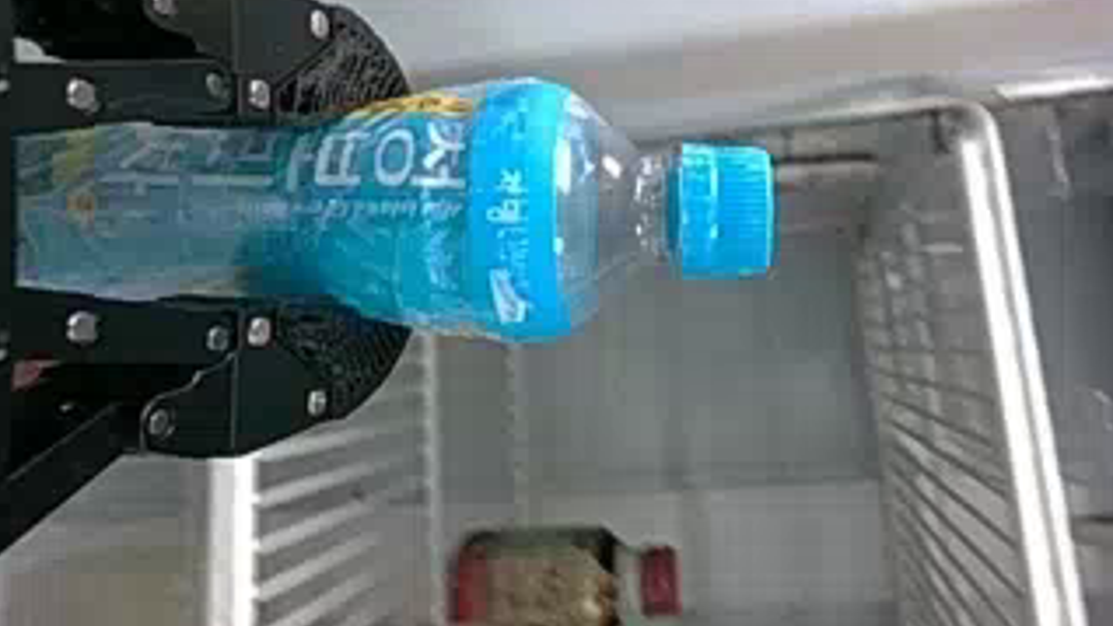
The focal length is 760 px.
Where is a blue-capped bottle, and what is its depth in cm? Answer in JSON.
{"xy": [442, 236], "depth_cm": 13.3}
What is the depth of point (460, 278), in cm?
13.4
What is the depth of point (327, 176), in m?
0.14
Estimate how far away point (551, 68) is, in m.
0.24
